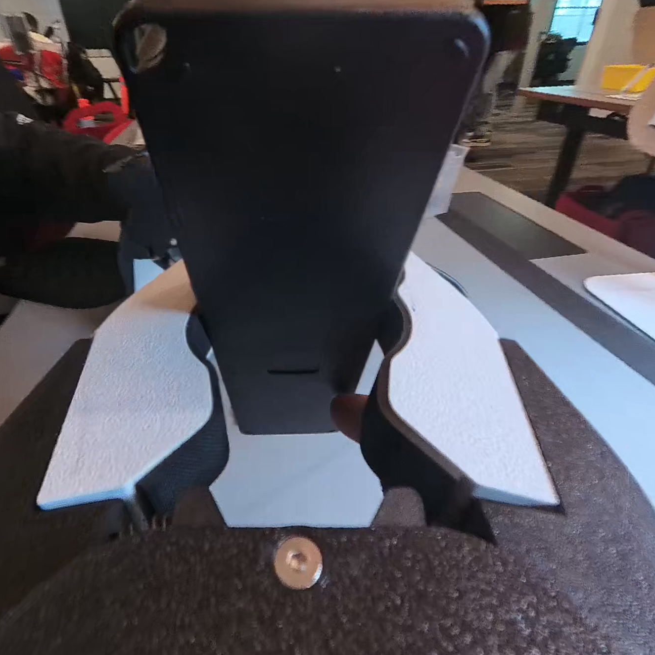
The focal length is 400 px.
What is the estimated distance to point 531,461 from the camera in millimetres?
71

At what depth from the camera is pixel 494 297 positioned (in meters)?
0.448

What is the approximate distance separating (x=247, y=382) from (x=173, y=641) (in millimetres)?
79

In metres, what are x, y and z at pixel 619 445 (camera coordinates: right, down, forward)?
(0.198, 0.078, 0.301)

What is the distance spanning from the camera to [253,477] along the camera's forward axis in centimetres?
26.9

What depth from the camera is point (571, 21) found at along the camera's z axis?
4.757 metres

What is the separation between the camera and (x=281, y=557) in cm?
5.4

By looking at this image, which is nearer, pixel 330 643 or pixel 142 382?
pixel 330 643

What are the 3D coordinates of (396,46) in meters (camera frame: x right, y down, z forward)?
(0.008, -0.035, 0.046)

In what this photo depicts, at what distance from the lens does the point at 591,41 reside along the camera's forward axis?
4.161 meters

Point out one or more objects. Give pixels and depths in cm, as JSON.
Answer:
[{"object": "flat black hub", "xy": [302, 167], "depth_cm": 6.1}, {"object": "black strip", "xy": [594, 321], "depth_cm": 41.5}]

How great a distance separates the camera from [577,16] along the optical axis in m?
4.723

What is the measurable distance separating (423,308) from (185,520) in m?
0.070

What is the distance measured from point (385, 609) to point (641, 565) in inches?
1.43

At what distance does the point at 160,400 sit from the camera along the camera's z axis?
7.5cm
